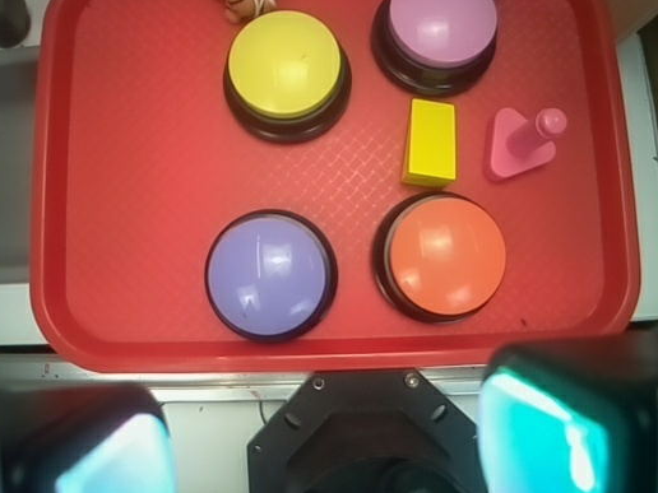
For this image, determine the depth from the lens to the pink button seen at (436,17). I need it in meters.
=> 0.267 m
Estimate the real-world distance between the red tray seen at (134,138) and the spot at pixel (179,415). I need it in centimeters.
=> 19.6 cm
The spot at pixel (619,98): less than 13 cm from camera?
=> nope
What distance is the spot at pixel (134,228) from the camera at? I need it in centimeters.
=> 28.5 cm
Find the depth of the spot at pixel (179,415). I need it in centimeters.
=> 28.5 cm
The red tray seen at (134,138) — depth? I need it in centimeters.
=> 29.1 cm
